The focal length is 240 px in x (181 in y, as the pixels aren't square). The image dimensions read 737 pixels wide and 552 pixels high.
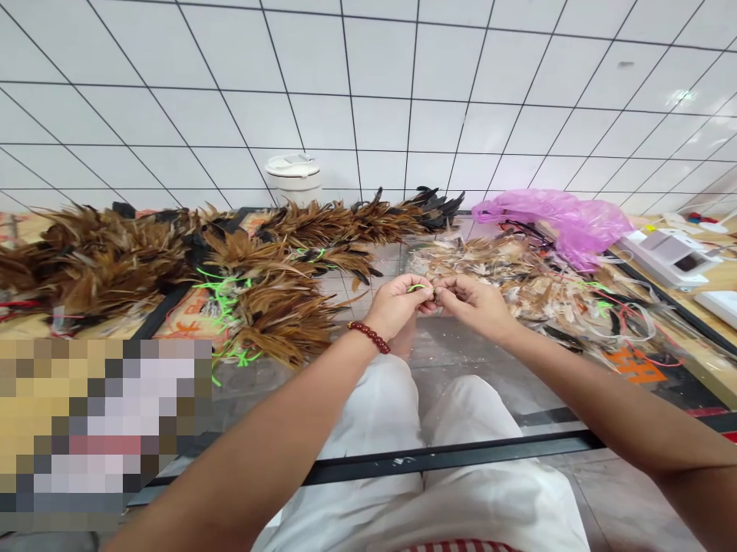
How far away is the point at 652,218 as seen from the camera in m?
0.571

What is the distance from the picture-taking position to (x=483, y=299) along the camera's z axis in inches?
10.48

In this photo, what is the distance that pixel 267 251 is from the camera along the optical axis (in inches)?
13.27

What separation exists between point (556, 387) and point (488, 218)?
0.458 meters

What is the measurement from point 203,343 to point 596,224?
66.1 cm

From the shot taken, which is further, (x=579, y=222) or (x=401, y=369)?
(x=401, y=369)

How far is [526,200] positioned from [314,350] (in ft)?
1.686

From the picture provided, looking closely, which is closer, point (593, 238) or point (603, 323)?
point (603, 323)

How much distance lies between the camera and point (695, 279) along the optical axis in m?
0.352

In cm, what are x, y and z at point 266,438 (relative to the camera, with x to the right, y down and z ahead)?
(-7.7, 16.9, 20.2)

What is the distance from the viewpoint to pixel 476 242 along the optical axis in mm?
429

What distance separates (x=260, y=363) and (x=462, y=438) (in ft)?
1.206

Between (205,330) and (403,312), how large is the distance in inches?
10.64

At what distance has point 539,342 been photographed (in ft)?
0.787

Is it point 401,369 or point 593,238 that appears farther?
point 401,369

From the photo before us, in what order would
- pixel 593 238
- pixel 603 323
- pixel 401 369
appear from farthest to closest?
1. pixel 401 369
2. pixel 593 238
3. pixel 603 323

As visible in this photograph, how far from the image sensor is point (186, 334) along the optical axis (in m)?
0.357

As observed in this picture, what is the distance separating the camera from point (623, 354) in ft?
0.896

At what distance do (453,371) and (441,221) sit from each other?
904 millimetres

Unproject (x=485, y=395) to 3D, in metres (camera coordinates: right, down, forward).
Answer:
(0.259, 0.350, 0.496)

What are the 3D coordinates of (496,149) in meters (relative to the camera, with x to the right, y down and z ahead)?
(0.258, -0.338, 0.459)

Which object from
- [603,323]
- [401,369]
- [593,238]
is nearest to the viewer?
[603,323]

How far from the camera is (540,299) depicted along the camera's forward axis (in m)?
0.337
